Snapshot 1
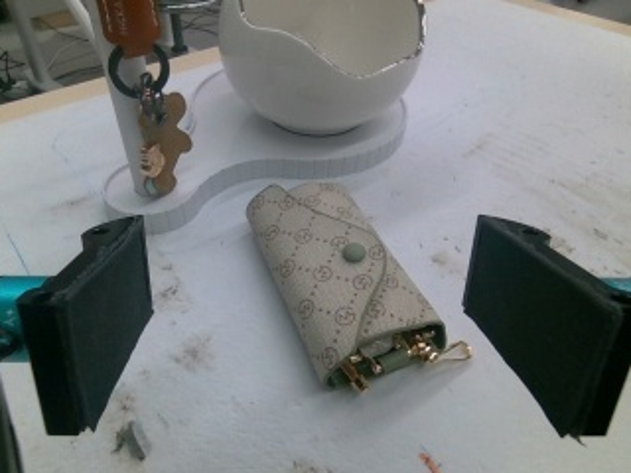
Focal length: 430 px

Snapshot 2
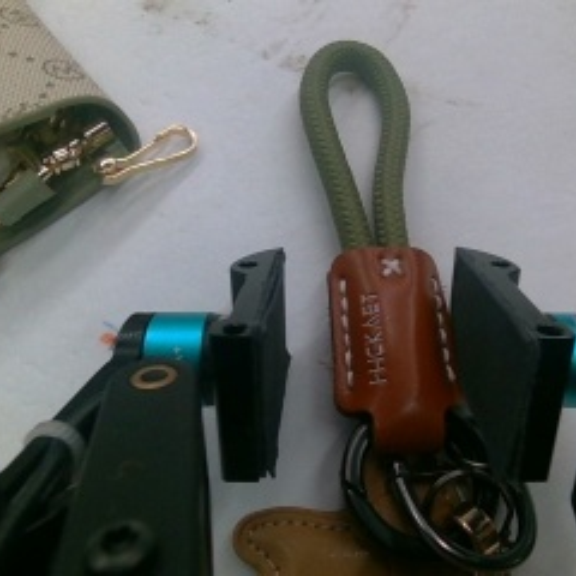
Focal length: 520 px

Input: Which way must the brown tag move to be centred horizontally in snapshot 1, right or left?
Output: right
